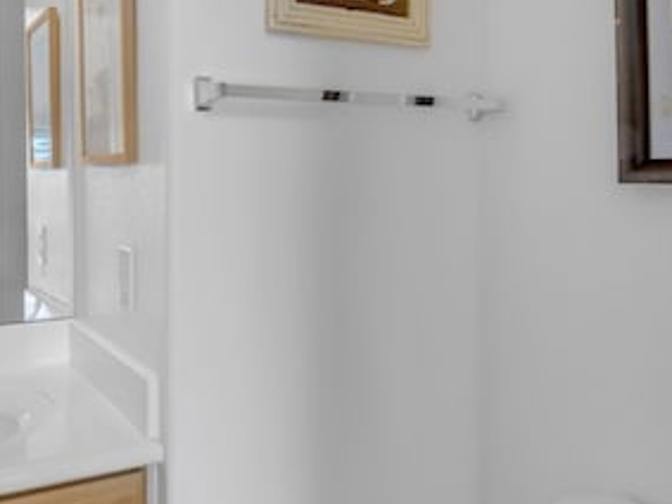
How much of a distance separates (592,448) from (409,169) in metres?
0.58

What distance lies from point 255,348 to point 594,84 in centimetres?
74

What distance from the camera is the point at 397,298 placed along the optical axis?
4.73ft

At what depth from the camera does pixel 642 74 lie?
4.00 feet

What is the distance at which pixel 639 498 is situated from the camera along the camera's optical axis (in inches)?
51.4

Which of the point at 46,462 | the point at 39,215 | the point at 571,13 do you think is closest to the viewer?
the point at 46,462

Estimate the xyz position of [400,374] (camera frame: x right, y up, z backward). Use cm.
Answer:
(11, -23, -146)

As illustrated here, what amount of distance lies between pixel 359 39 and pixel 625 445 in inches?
32.5

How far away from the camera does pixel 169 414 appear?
124cm

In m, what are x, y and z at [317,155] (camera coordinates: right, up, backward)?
(-0.04, 0.17, -1.32)

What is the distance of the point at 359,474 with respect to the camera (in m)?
1.42

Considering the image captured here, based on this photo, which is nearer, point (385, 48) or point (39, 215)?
point (385, 48)

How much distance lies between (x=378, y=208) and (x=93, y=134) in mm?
600

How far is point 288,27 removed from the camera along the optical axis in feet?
4.13

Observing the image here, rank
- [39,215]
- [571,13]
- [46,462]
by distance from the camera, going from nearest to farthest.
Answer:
1. [46,462]
2. [571,13]
3. [39,215]

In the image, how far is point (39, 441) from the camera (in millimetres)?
1237

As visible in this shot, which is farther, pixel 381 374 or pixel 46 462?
pixel 381 374

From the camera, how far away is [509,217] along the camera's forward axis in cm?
149

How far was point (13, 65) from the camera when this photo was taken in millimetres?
1644

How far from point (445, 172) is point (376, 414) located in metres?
0.48

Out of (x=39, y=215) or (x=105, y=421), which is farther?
(x=39, y=215)

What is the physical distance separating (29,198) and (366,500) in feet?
3.28

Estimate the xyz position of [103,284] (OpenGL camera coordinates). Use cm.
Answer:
(-48, -7, -150)
